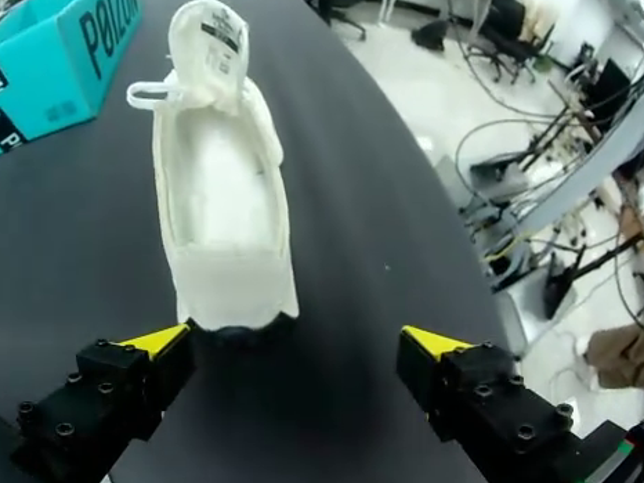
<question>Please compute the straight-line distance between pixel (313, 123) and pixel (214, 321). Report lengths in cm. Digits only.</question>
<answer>25.6</answer>
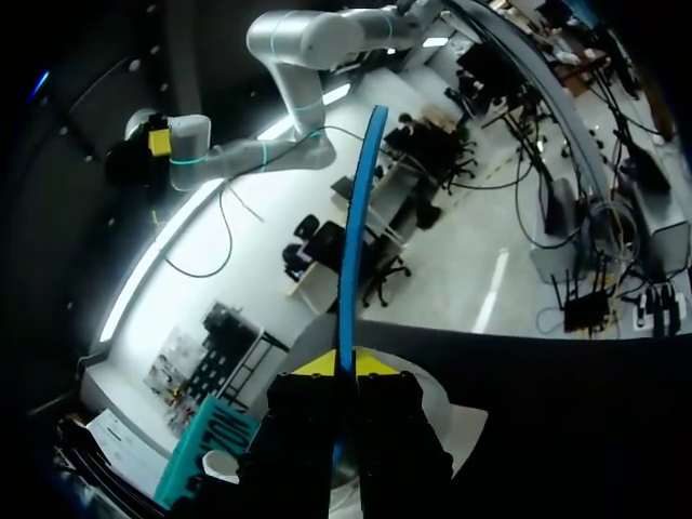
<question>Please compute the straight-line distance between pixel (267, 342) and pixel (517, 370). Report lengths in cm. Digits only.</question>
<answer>300.0</answer>
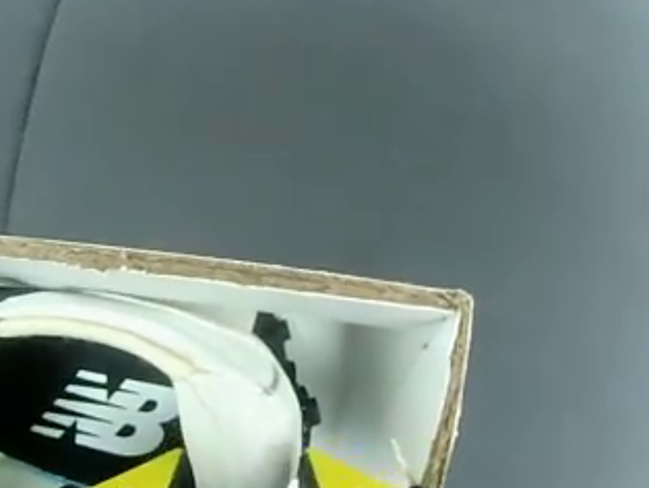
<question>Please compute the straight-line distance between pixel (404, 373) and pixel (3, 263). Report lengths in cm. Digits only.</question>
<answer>11.4</answer>
